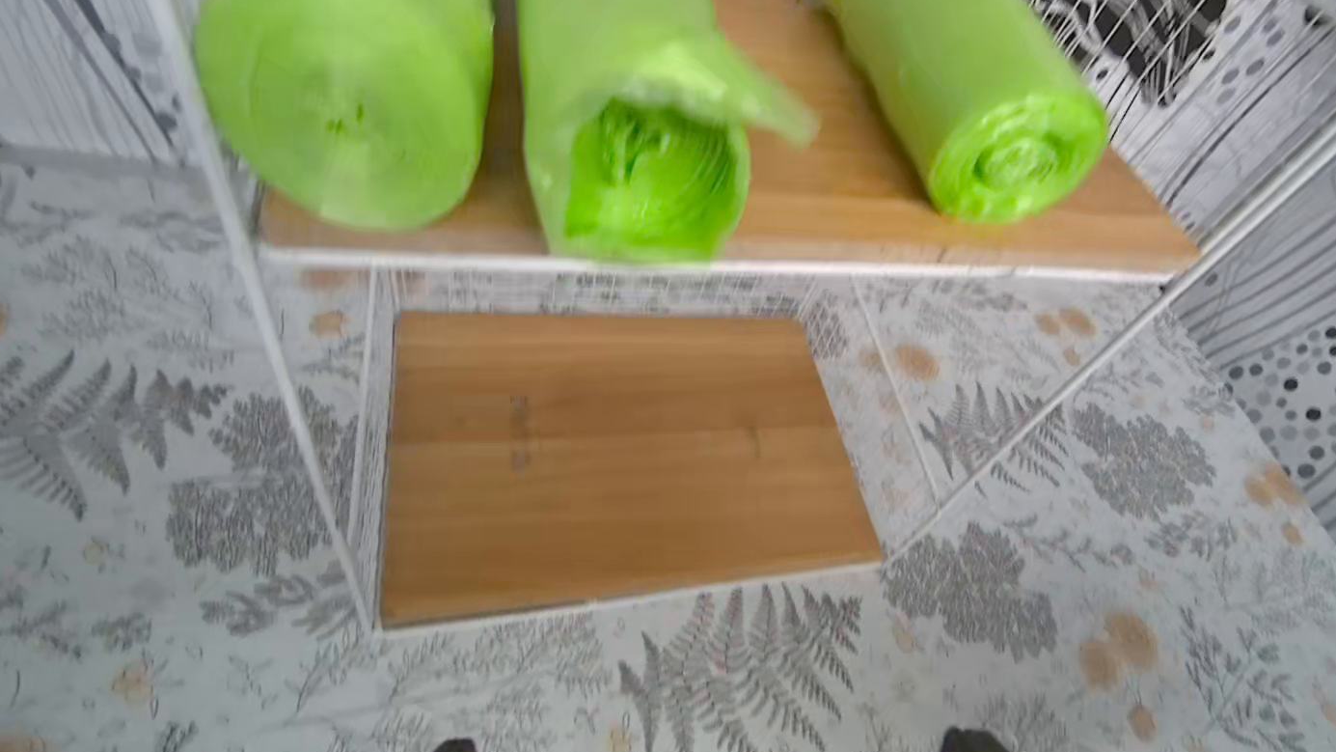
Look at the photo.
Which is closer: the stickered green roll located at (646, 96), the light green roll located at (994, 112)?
the stickered green roll
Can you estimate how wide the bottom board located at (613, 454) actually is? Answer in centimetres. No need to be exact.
18 cm
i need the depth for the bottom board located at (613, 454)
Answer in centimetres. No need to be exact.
40 cm
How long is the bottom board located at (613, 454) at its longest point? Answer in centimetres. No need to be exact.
28 cm
